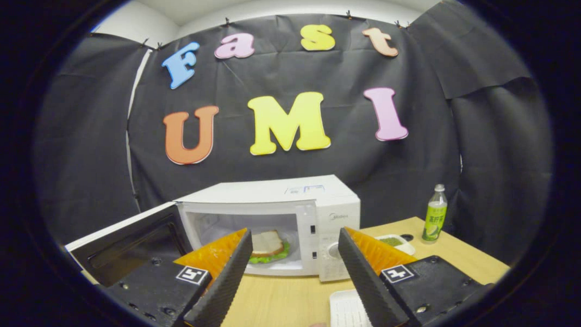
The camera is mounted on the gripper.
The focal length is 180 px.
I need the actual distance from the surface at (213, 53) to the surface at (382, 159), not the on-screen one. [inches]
41.9 inches

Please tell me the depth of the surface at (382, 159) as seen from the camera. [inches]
28.2 inches

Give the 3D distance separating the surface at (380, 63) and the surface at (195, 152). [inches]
42.4 inches

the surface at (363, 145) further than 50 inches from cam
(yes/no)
no

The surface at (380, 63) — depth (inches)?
28.2 inches

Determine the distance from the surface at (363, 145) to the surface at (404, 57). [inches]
27.9 inches

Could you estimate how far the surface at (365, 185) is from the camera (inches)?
28.6 inches

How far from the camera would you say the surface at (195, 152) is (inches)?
27.7 inches

